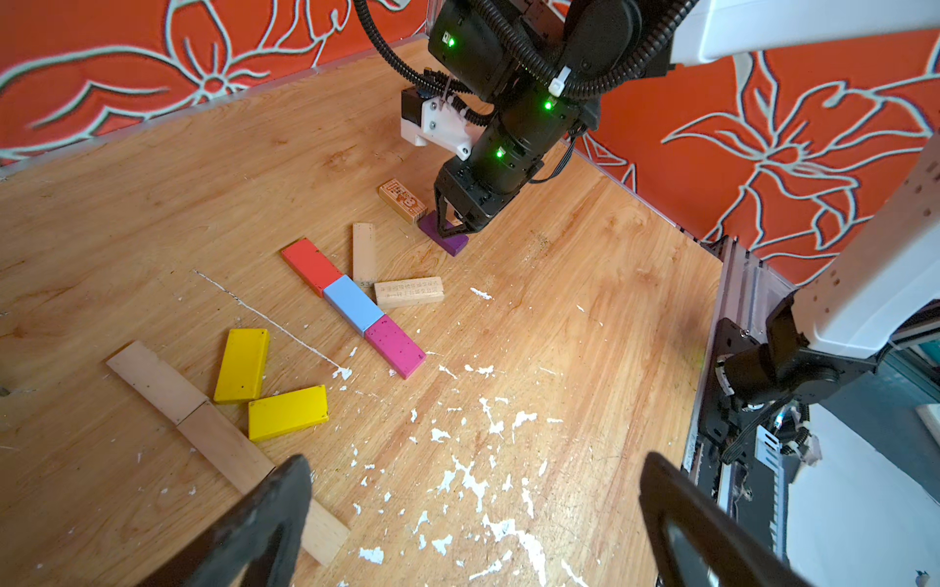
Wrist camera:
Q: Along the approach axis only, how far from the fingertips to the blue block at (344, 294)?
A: 237 millimeters.
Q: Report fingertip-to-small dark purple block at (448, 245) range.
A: 339 millimeters.
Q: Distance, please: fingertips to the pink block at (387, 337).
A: 254 millimeters.
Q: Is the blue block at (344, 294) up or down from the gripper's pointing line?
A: Down.
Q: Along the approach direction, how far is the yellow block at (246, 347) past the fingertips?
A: 174 millimeters.
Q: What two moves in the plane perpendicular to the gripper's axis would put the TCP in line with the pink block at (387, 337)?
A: Left 89 millimeters, down 107 millimeters.
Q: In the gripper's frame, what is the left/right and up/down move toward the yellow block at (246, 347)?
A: Left 203 millimeters, down 91 millimeters.
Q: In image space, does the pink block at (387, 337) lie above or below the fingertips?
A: Above.
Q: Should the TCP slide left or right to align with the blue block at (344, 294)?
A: Left.
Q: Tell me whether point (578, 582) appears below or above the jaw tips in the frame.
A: Below.
